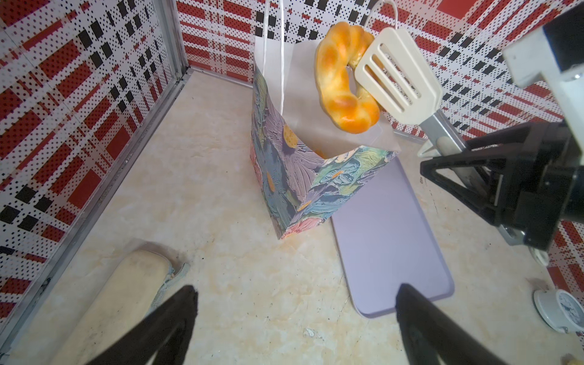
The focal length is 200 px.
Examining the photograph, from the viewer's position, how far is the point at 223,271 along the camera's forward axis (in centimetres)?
38.1

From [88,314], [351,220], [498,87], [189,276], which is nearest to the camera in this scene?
[88,314]

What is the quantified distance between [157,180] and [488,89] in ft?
2.94

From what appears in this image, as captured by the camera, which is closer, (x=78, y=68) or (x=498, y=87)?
(x=78, y=68)

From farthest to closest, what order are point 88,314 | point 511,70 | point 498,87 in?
1. point 498,87
2. point 88,314
3. point 511,70

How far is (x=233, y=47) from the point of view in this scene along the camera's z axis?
1.899ft

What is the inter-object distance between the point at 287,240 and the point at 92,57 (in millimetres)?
476

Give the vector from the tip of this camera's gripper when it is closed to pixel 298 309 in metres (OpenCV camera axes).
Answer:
(0.004, 0.175, 0.288)

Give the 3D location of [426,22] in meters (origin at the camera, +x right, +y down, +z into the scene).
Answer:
(0.307, -0.349, 0.486)

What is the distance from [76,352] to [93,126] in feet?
1.14

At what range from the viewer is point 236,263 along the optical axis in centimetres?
39.3

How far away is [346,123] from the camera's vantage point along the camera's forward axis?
0.678 ft

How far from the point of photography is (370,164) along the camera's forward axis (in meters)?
0.27

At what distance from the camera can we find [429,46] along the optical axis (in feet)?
1.73

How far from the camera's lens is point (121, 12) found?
398 millimetres

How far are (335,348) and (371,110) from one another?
1.259 ft

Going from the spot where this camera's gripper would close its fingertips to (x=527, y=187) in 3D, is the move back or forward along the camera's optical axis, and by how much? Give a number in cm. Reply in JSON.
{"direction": "forward", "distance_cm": 6.2}

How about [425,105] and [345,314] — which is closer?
[425,105]

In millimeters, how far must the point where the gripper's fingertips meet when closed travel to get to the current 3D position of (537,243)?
187

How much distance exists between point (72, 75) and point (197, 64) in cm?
34.4

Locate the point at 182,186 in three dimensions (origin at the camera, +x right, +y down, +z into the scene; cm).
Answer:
(-24.2, 1.2, 43.6)

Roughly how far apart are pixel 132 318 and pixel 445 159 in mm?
435

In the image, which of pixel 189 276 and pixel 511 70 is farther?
pixel 189 276

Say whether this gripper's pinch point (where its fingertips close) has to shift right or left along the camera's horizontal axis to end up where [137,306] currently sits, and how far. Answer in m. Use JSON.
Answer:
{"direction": "left", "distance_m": 0.228}

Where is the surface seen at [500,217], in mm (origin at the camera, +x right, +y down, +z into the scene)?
(171, 29, 172)

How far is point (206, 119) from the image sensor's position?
1.747 ft

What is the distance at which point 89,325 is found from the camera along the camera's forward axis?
272 mm
